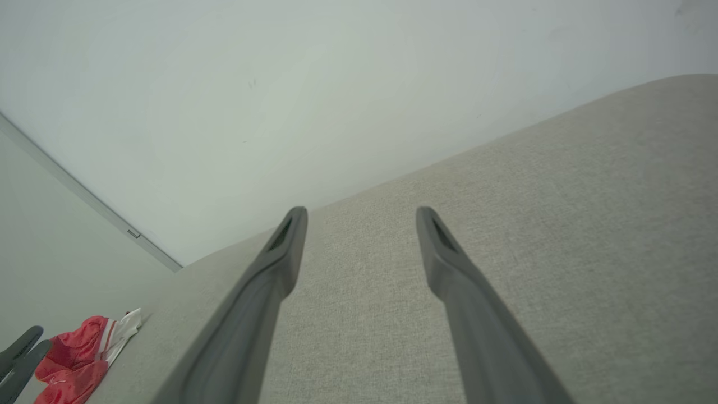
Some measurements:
(1) how far is it the surface at x=222, y=34 to the surface at x=313, y=271
Measure in centimeters. Digits only.
Solution: 49.0
(2) How far back from the lens is the surface at x=397, y=66? Measure in centimeters. Digits only.
Solution: 51.7
(3) How distant is the surface at x=341, y=210 from the surface at x=597, y=28? Measure in centimeters. Digits only.
Solution: 53.4
